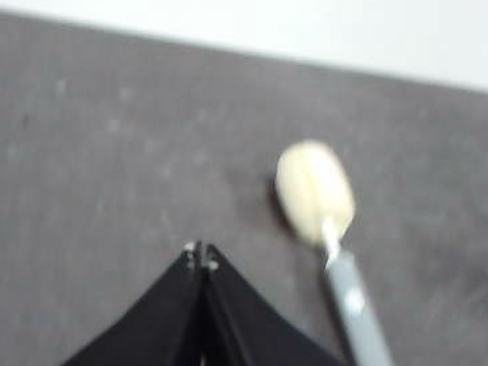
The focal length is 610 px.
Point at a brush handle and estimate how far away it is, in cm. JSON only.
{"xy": [369, 346], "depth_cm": 35.8}
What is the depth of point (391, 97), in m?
0.816
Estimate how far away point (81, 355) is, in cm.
8.6
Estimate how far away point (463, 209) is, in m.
0.583
